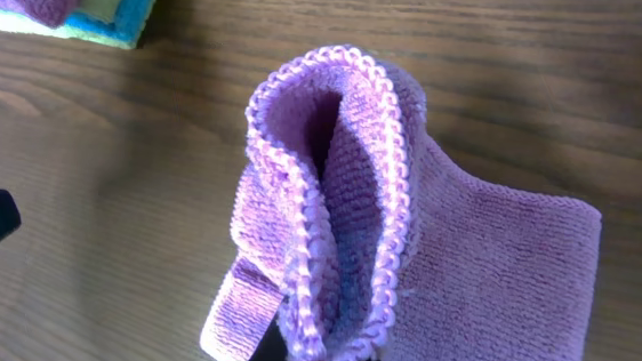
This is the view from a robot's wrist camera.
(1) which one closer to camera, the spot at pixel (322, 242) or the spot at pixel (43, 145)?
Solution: The spot at pixel (322, 242) is nearer the lens.
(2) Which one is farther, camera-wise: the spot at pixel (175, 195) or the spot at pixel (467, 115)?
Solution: The spot at pixel (175, 195), by depth.
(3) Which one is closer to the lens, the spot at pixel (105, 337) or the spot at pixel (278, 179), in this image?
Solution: The spot at pixel (278, 179) is in front.
